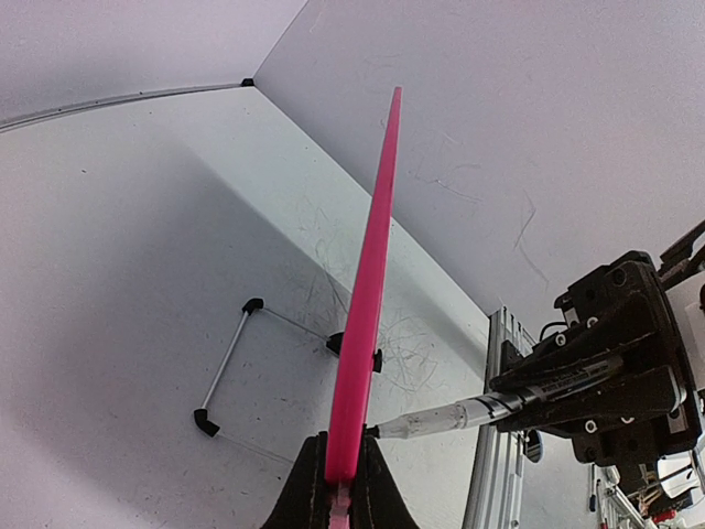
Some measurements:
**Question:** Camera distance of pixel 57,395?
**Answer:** 21.0 cm

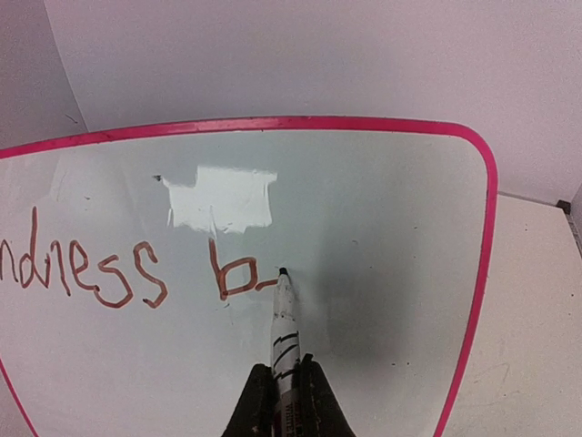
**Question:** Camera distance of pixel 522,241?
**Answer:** 37.4 cm

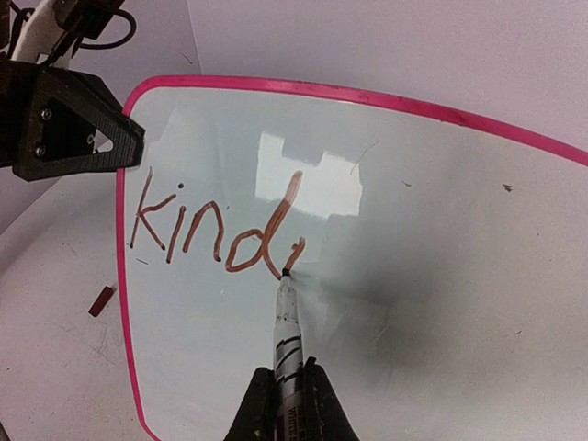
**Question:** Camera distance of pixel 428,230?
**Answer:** 12.0 cm

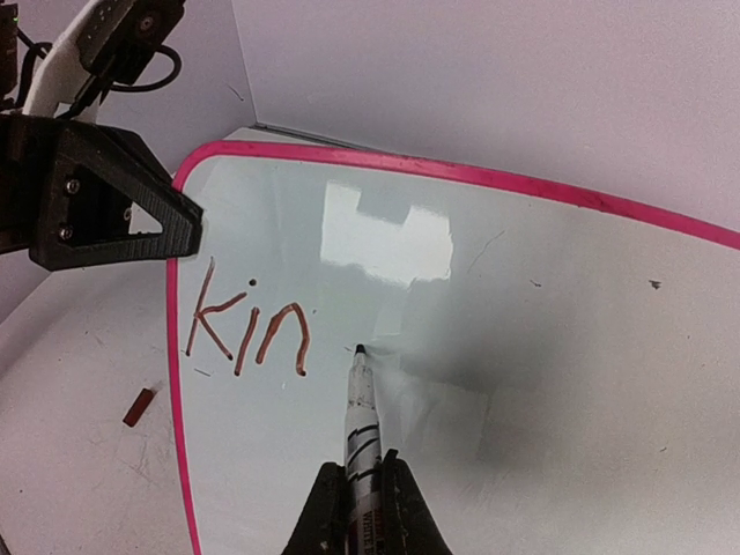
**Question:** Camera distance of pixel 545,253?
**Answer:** 11.9 cm

